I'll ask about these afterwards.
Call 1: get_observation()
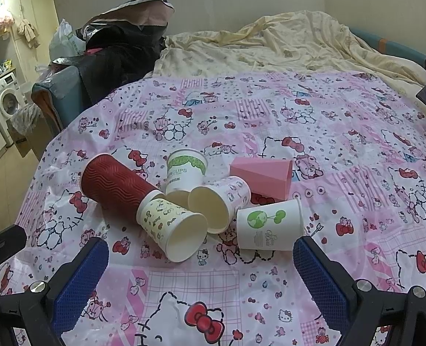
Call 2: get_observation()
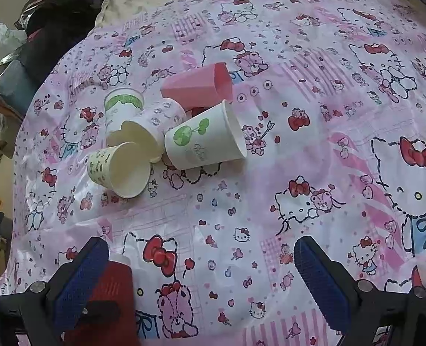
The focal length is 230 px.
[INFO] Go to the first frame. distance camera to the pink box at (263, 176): 0.336 m
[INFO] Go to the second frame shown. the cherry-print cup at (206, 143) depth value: 0.239 m
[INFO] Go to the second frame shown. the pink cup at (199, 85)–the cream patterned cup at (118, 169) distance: 0.152 m
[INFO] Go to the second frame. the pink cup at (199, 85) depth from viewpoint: 0.288 m
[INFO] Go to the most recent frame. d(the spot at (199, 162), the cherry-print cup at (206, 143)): 0.029 m
